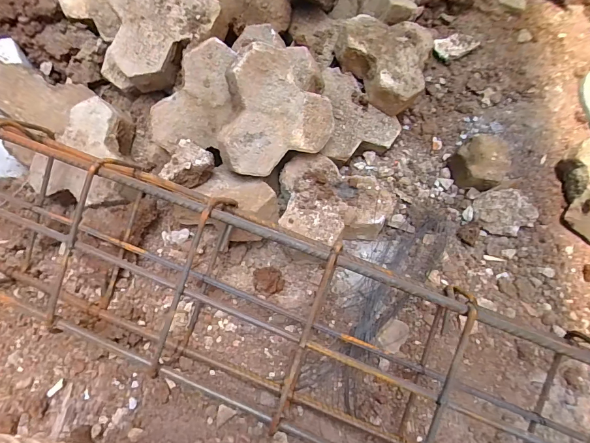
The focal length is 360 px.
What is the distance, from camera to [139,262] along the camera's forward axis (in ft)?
1.96

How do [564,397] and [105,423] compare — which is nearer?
[105,423]

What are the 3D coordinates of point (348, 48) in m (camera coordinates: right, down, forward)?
(0.107, -0.343, 0.721)

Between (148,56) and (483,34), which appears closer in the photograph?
(148,56)

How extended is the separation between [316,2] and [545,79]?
55.9 cm

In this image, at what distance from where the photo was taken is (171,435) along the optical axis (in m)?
0.50

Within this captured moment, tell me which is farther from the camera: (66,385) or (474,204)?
(474,204)

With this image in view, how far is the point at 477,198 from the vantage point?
2.328 feet

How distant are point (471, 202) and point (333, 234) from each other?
1.053 feet

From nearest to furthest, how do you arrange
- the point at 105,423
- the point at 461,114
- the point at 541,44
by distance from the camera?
the point at 105,423, the point at 461,114, the point at 541,44

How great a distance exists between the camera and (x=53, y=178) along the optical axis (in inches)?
24.16

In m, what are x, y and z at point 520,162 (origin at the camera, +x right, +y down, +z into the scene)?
(0.489, -0.128, 0.787)

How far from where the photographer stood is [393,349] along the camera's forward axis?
560 millimetres

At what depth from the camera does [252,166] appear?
58.3 centimetres

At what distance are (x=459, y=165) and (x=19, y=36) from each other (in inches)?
38.29

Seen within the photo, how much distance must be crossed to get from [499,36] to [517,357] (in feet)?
2.44

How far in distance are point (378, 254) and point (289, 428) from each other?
0.30m

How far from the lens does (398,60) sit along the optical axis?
70.6 cm

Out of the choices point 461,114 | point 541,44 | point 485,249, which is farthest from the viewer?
point 541,44

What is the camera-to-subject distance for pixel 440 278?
2.087 ft

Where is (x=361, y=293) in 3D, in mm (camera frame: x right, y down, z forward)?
(106, 114, 573)

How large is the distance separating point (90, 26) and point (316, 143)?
574mm

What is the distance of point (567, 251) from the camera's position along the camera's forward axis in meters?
0.70
